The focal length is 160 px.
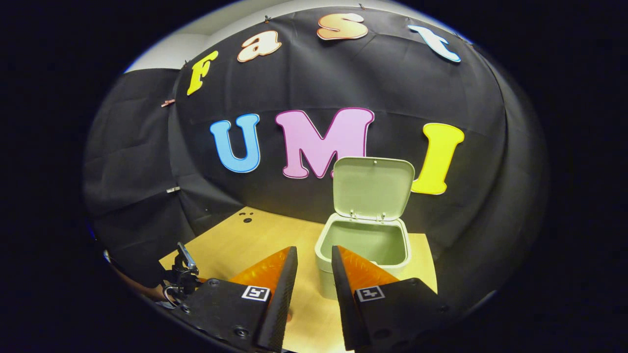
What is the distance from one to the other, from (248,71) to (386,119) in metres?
0.588

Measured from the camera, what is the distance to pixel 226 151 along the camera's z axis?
69.5cm

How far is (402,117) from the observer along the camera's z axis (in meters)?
0.406

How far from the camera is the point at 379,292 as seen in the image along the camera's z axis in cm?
6.0

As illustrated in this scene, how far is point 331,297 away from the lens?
0.351 metres

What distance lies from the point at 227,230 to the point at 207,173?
42.8cm

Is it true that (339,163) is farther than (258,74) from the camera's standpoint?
No

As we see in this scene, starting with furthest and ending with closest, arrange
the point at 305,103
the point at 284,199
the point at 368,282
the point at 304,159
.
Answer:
the point at 284,199 → the point at 304,159 → the point at 305,103 → the point at 368,282

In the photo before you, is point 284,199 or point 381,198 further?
point 284,199

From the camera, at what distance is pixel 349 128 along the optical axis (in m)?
0.486

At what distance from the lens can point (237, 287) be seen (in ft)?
0.207

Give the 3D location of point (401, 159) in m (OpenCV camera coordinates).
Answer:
(0.289, -0.087, 0.473)

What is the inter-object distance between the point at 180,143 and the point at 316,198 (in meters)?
0.957

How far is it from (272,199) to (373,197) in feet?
1.920

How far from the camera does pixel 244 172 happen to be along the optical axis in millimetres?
751

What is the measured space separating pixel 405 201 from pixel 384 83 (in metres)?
0.405

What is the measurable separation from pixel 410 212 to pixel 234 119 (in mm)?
885

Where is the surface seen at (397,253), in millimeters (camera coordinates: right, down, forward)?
(201, 195, 313)

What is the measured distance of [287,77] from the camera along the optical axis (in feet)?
1.496

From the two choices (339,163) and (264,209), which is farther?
(264,209)

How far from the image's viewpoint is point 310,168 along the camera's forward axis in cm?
61.4

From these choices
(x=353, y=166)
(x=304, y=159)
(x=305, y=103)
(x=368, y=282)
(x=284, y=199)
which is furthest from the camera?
(x=284, y=199)

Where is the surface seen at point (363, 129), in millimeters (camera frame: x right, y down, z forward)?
(156, -191, 472)
